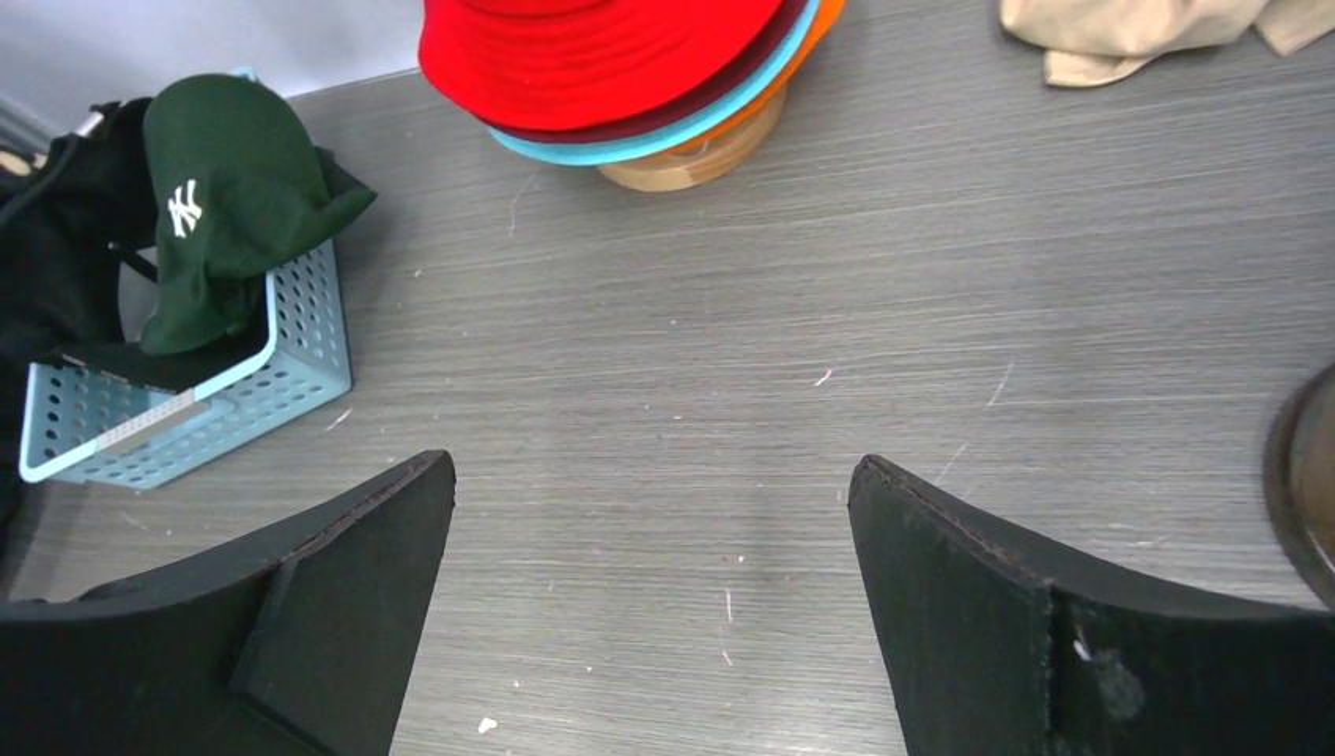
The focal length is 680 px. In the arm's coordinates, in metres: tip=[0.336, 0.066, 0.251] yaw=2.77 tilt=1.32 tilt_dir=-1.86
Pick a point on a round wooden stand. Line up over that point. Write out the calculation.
Round wooden stand: pixel (669, 172)
Where the gripper would land: (792, 602)
Error right in the picture ≈ -0.055 m
Error up in the picture ≈ 0.273 m
Picture right, in the arm's axes = (cos(yaw), sin(yaw)) = (cos(2.77), sin(2.77)) = (-0.932, 0.363)
Picture up, in the arm's axes = (-sin(yaw), cos(yaw)) = (-0.363, -0.932)
Move = error right × picture right + error up × picture up = -0.055 × (-0.932, 0.363) + 0.273 × (-0.363, -0.932) = (-0.048, -0.274) m
Target = tip + move = (0.336, 0.066) + (-0.048, -0.274) = (0.288, -0.208) m
Distance to move = √((-0.048)² + (-0.274)²) = 0.278 m
Already lined up (within 0.02 m)? 0.278 ≥ 0.02, so no
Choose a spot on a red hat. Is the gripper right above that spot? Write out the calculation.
Red hat: pixel (543, 63)
Where the gripper would land: (792, 602)
Error right in the picture ≈ -0.081 m
Error up in the picture ≈ 0.237 m
Picture right, in the arm's axes = (cos(yaw), sin(yaw)) = (cos(2.77), sin(2.77)) = (-0.932, 0.363)
Picture up, in the arm's axes = (-sin(yaw), cos(yaw)) = (-0.363, -0.932)
Move = error right × picture right + error up × picture up = -0.081 × (-0.932, 0.363) + 0.237 × (-0.363, -0.932) = (-0.011, -0.250) m
Target = tip + move = (0.336, 0.066) + (-0.011, -0.250) = (0.325, -0.184) m
Distance to move = √((-0.011)² + (-0.250)²) = 0.250 m
Lined up (within 0.02 m)? 0.250 ≥ 0.02, so no
